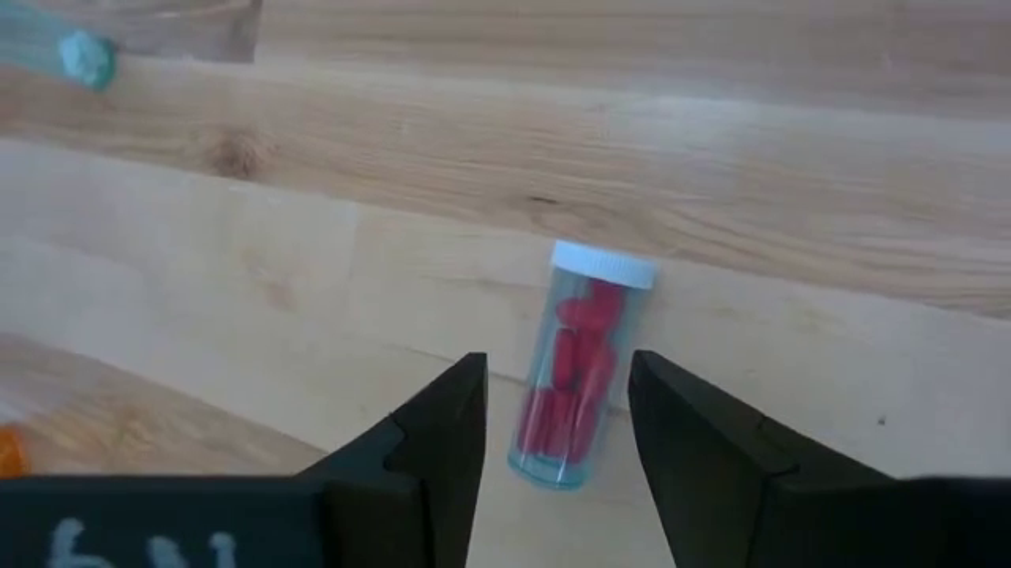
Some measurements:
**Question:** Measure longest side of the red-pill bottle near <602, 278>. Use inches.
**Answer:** About 2.5in.

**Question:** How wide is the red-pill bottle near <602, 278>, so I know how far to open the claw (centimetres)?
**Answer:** roughly 2.4cm

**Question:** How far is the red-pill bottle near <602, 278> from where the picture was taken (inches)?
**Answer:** About 4.8in.

